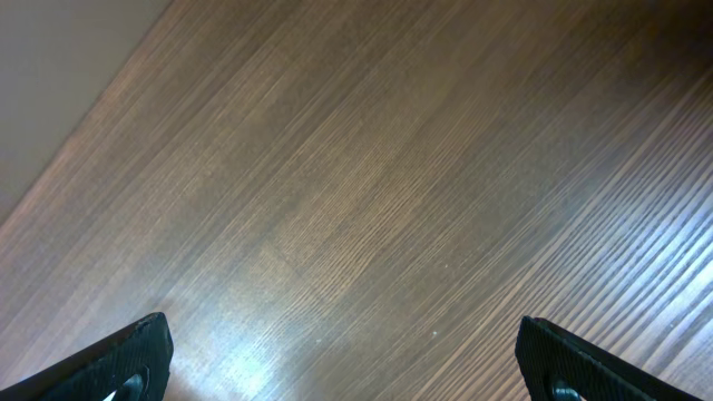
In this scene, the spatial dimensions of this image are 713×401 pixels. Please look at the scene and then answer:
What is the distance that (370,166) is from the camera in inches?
15.09

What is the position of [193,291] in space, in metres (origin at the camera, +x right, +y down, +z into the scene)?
(-0.180, 0.104, 0.406)

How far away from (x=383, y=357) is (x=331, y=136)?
236 mm

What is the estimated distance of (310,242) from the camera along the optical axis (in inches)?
15.26

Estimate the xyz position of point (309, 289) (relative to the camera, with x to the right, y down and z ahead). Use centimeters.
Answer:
(-4.7, 9.5, 38.4)

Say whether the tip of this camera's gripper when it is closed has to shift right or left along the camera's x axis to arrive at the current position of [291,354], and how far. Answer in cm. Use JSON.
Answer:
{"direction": "left", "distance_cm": 6.5}

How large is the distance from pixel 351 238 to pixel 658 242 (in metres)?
0.290

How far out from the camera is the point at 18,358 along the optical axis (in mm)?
436

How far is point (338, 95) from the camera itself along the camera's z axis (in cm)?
39.6

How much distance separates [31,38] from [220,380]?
385 millimetres

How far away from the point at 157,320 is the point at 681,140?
44.2 centimetres

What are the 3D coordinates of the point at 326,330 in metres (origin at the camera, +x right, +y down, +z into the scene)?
(-0.027, 0.137, 0.377)

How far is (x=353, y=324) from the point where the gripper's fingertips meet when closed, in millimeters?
294

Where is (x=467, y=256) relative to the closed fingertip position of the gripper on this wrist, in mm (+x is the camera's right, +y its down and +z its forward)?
(114, 23, 265)

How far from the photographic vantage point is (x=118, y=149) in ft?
1.430

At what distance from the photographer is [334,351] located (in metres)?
0.374

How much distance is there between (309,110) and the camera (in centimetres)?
40.0

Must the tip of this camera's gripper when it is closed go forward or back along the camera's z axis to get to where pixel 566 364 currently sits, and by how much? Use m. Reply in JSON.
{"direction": "back", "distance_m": 0.019}

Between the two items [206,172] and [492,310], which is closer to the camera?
[492,310]

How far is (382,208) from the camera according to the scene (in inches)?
14.86

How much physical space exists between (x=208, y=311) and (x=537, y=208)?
0.363 meters

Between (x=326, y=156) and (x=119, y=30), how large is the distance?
272 mm

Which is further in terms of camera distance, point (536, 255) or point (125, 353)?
point (536, 255)

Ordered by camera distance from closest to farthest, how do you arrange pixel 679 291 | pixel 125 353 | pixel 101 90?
pixel 125 353
pixel 679 291
pixel 101 90

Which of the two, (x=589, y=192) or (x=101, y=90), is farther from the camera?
(x=101, y=90)

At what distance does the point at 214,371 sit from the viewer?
0.394 m

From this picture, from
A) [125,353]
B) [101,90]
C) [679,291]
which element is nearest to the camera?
[125,353]
